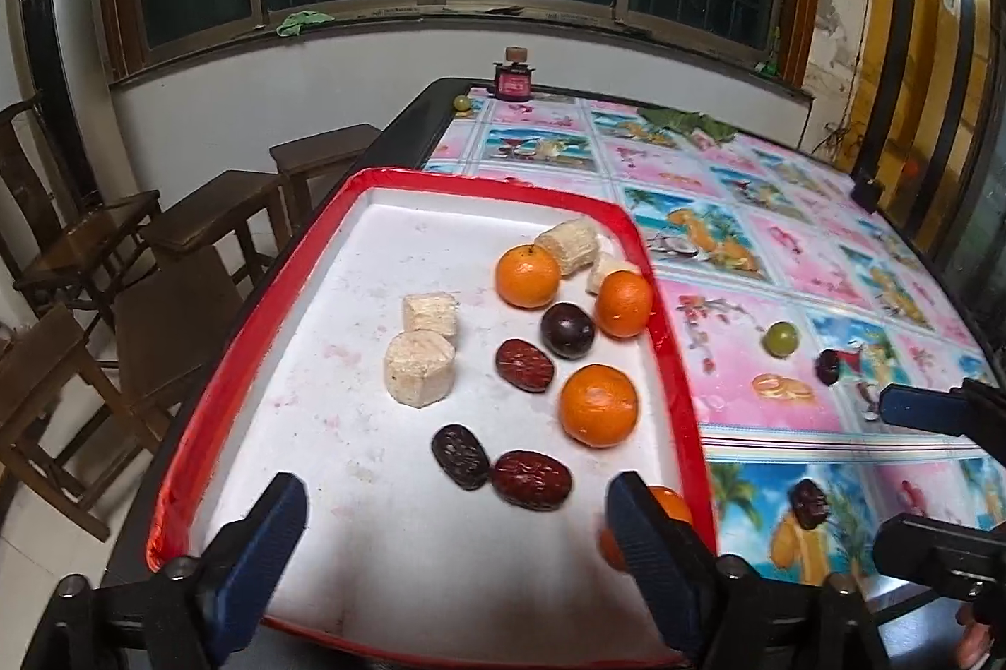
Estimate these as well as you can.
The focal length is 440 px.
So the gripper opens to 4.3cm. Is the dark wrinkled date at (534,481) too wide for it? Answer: no
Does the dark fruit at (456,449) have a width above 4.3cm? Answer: no
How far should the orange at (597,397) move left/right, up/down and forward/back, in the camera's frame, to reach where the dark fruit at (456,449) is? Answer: 5.8cm to the left, then 1.9cm down, then 0.3cm back
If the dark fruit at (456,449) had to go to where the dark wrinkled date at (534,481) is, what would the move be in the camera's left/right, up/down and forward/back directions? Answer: 3.0cm to the right, then 1.1cm down, then 0.9cm back
